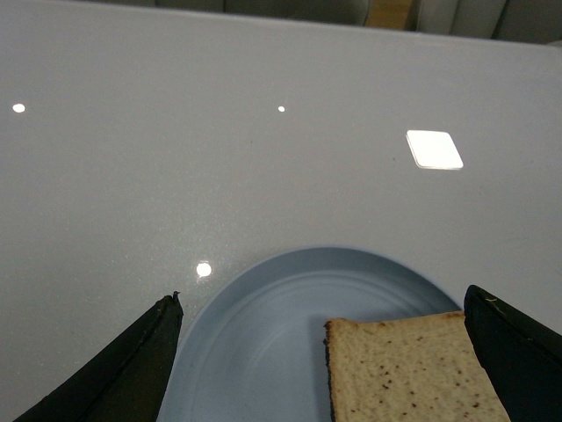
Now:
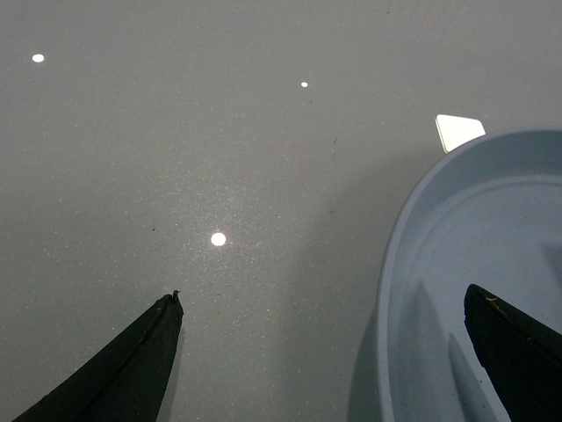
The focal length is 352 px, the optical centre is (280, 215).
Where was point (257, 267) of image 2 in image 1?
hidden
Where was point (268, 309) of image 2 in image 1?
hidden
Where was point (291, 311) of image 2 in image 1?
hidden
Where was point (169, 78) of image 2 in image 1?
[94, 224]
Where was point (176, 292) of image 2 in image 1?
on the gripper
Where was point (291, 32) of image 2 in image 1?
[180, 174]
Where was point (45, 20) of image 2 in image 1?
[15, 188]
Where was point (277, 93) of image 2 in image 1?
[163, 226]
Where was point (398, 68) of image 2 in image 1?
[251, 193]
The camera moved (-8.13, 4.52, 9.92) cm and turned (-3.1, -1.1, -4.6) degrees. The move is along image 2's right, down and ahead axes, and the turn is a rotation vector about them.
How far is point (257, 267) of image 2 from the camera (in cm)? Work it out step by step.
Match in image 1: hidden, so can't triangulate
Depth ~ 11.9 cm
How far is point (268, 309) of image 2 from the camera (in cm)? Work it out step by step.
Match in image 1: hidden, so can't triangulate
Depth ~ 11.1 cm
